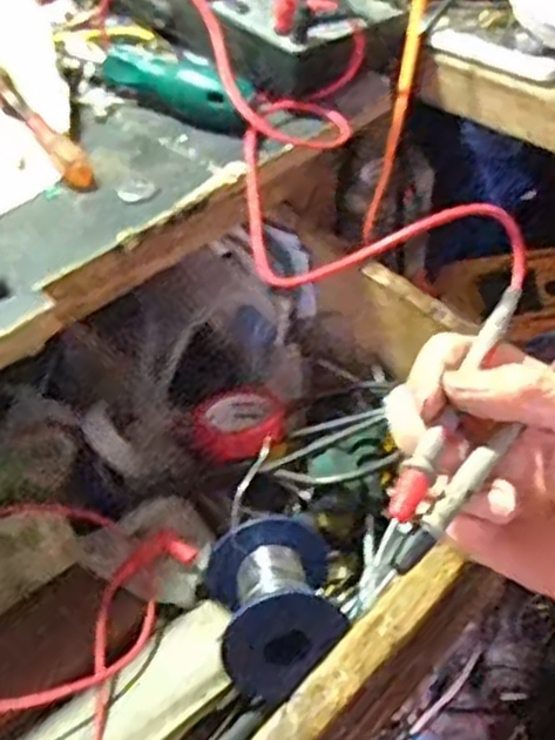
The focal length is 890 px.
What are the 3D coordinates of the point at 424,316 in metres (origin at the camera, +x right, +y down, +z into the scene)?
(0.088, -0.032, 0.528)

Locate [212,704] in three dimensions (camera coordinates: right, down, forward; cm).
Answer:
(-3.1, 16.2, 43.2)

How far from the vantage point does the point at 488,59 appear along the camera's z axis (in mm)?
542

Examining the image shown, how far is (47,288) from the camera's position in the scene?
0.409 metres

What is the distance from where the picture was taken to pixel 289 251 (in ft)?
1.865

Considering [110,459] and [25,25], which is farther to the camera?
[110,459]

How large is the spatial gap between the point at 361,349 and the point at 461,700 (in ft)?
2.028

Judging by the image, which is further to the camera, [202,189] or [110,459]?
[110,459]

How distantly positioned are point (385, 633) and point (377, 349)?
0.740ft

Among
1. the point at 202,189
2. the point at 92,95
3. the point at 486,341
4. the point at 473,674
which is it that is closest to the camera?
the point at 486,341

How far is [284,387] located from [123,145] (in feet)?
0.586

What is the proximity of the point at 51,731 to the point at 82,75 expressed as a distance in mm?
366

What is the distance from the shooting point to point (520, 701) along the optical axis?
0.969m

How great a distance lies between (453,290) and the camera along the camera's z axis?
0.728 m

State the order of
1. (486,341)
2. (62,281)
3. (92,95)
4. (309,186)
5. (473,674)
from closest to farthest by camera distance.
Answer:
(486,341) → (62,281) → (92,95) → (309,186) → (473,674)

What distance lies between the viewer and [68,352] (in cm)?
54.3

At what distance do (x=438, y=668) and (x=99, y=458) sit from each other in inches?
25.18

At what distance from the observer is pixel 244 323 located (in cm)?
56.8

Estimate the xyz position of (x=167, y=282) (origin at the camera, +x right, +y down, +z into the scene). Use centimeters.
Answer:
(-7.0, -5.6, 56.5)

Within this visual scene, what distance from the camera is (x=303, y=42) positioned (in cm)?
48.8

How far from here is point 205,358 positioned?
1.844ft

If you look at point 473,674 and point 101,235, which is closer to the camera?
point 101,235

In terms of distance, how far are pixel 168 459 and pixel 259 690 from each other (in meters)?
0.155
